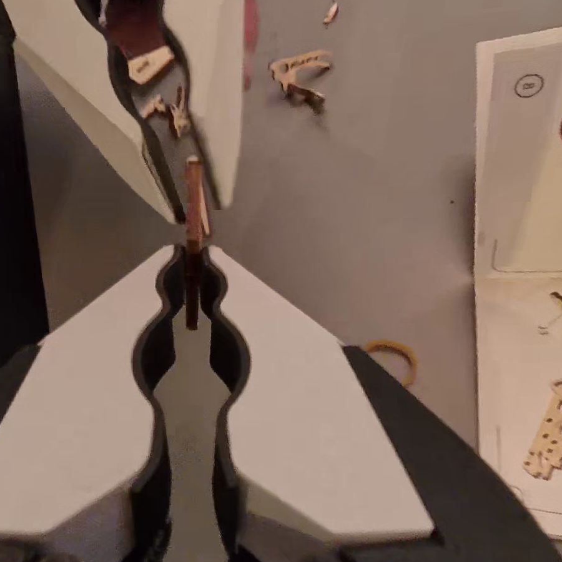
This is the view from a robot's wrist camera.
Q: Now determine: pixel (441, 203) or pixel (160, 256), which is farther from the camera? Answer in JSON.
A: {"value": "pixel (441, 203)"}
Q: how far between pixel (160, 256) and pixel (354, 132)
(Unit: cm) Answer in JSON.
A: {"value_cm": 16.4}
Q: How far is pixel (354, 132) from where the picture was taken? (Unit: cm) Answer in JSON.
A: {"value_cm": 25.6}
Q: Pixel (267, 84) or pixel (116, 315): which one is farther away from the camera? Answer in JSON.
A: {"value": "pixel (267, 84)"}
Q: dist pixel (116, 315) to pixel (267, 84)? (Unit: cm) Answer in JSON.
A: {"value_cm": 22.3}
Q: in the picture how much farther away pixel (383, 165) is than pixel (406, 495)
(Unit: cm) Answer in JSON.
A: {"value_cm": 17.3}
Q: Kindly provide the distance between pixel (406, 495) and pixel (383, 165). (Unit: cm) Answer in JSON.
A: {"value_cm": 19.3}
